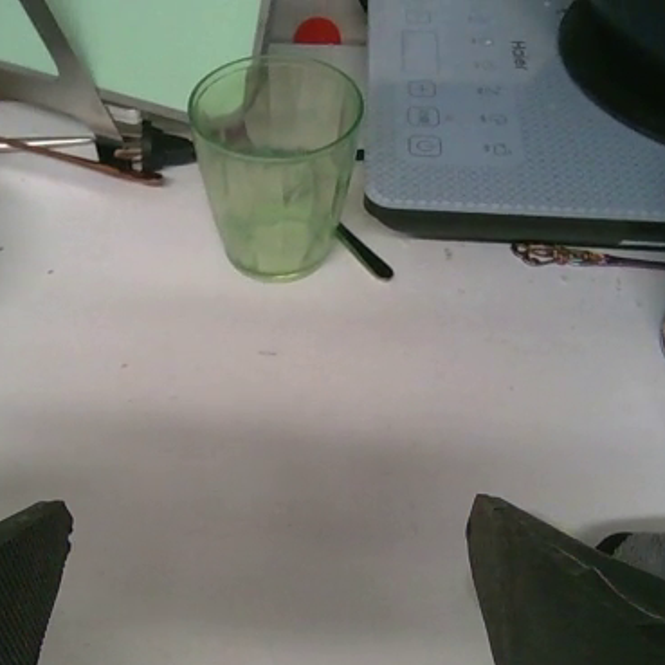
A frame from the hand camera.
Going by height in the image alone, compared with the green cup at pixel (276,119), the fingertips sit lower.
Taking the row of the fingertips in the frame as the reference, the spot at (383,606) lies below it.
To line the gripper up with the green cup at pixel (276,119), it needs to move 1.0 centimeters right.
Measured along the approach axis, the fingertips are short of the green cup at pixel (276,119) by 28.9 centimeters.
